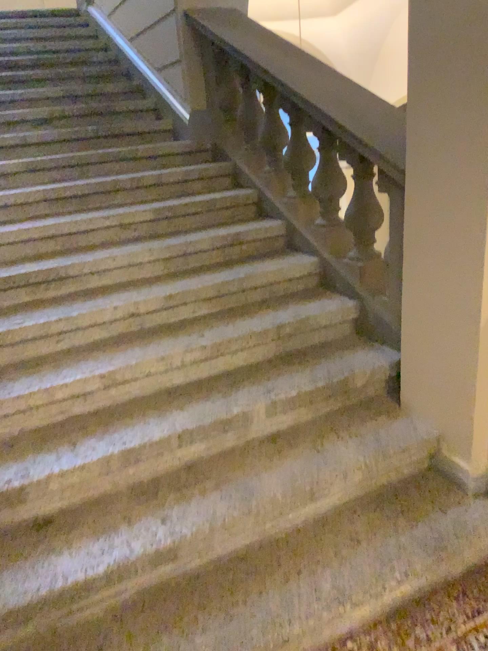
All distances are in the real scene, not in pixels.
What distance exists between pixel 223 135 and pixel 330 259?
1.38 meters

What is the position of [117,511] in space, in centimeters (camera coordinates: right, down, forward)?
(-42, 64, 180)

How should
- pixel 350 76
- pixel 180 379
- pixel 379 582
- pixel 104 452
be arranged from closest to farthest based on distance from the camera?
pixel 379 582
pixel 104 452
pixel 180 379
pixel 350 76

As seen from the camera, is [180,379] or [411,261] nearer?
[411,261]

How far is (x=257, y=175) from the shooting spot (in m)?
3.30

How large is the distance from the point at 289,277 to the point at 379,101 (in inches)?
35.9

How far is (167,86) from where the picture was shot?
3812 millimetres

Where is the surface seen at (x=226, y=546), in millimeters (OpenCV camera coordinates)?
(-53, 722, 1712)

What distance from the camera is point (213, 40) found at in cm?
334

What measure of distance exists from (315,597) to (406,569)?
1.00 ft

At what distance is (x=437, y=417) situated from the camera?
79.5 inches

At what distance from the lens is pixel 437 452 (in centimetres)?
201

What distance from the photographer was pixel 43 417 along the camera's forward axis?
6.61ft

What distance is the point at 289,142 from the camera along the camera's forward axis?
290 centimetres

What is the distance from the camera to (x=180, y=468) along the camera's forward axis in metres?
1.97

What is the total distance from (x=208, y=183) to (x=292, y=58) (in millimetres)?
881

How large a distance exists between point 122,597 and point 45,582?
23 centimetres

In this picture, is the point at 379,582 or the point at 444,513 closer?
the point at 379,582

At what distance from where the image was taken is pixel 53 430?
2.04 metres

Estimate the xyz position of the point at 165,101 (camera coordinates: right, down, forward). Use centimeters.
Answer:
(-56, -155, 387)

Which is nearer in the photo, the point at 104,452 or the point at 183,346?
the point at 104,452

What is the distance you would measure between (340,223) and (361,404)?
0.93 m

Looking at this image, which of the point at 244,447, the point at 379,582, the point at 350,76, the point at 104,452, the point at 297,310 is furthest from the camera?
the point at 350,76
